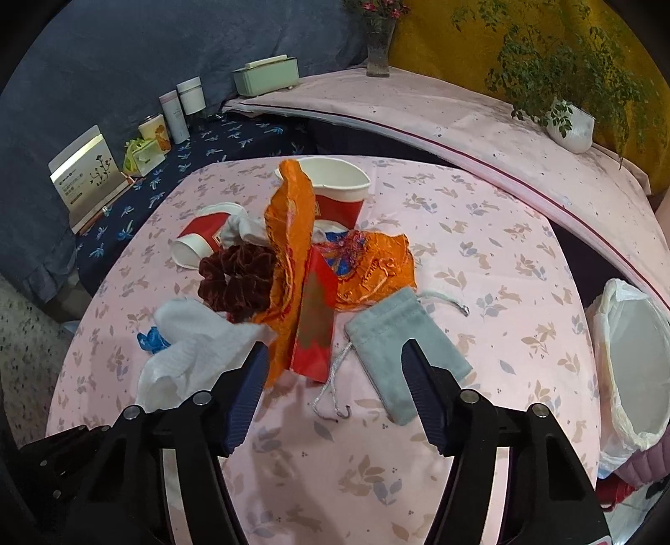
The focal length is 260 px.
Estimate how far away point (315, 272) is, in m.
0.188
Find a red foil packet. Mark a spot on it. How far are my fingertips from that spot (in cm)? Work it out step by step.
Where the fingertips would meet: pixel (338, 353), depth ~ 12.9 cm
Red foil packet: pixel (314, 327), depth ~ 18.5 cm
Ahead = object depth - fingertip depth = 18.5 - 12.9 = 5.6 cm
Right of the fingertips ~ -1.7 cm
Down from the fingertips ~ -0.4 cm
Straight-line distance = sqrt(ahead**2 + right**2 + down**2) = sqrt(5.6**2 + (-1.7)**2 + (-0.4)**2) = 5.9 cm
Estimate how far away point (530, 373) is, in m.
0.178
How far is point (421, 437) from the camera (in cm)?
16.3
